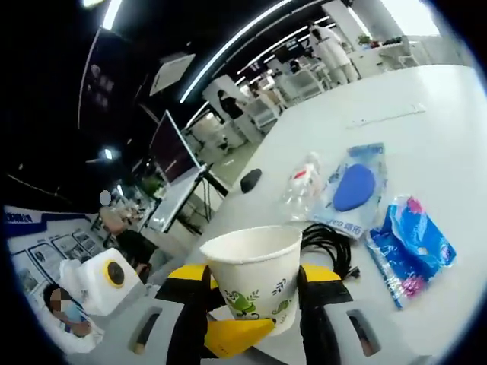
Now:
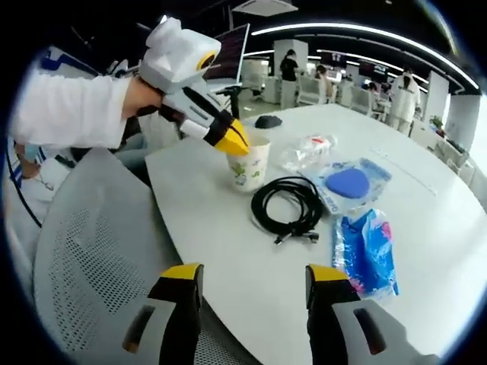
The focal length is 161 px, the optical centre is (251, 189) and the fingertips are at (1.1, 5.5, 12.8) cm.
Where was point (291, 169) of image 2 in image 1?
[299, 219]
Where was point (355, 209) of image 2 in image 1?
[376, 214]
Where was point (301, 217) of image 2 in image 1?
[335, 263]
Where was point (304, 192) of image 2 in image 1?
[324, 236]
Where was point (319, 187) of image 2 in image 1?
[332, 220]
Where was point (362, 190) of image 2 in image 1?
[369, 184]
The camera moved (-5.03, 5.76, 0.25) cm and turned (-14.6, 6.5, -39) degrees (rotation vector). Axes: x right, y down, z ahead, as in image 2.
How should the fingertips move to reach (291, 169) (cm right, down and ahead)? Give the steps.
Match in image 1: (299, 219)
Lens distortion: too large to triangulate
Depth ≈ 31.6 cm
Right of the camera ≈ 8.1 cm
Down from the camera ≈ -3.9 cm
Offset = (right, down, depth) - fingertips = (8.1, -3.9, 31.6) - (1.1, 5.5, 12.8) = (7.0, -9.4, 18.8) cm
Is that point where the fingertips would close? no
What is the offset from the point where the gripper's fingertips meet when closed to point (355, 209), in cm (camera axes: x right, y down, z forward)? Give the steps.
Match in image 1: (376, 214)
Lens distortion: large, but it mostly cancels out here
Without the rotation = (376, 214) rotated by (14.6, -6.5, 39) degrees = (319, 234)
Parallax in x = 319 - 355 = -36 px
Pixels from centre = 319 - 251 = 68 px
Depth = (focal length × move right - pixels from centre × move ahead) / parallax = (161 × (-5.03) - 68 × 0.25) / (-36) = (-809.83 - 17) / (-36) = -826.83 / (-36) = 23.0 cm
Right of the camera ≈ 17.5 cm
Down from the camera ≈ 3.4 cm
Offset = (right, down, depth) - fingertips = (17.5, 3.4, 23.0) - (1.1, 5.5, 12.8) = (16.4, -2.1, 10.2) cm
Is that point where the fingertips would close? no
